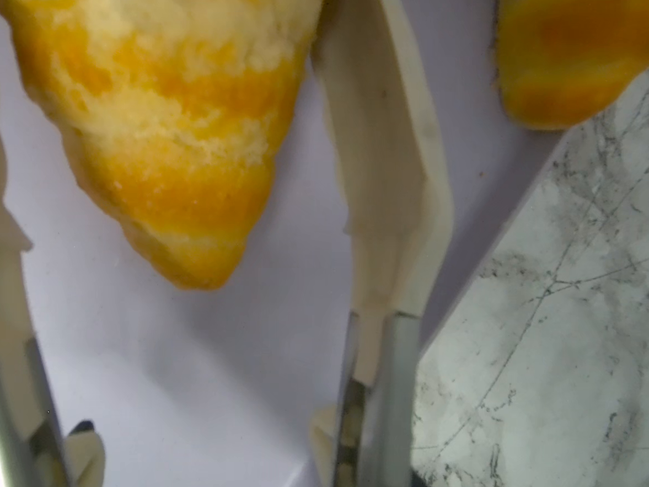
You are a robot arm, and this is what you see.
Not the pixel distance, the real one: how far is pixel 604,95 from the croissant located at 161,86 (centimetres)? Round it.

14

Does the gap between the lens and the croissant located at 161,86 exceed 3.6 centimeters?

yes

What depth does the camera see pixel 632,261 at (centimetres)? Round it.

22

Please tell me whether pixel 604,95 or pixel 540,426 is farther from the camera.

pixel 540,426

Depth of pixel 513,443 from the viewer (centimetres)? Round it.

23

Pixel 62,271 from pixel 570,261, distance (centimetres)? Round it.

21

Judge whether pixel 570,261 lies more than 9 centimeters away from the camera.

yes

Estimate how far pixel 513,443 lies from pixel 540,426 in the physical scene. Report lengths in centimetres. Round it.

2

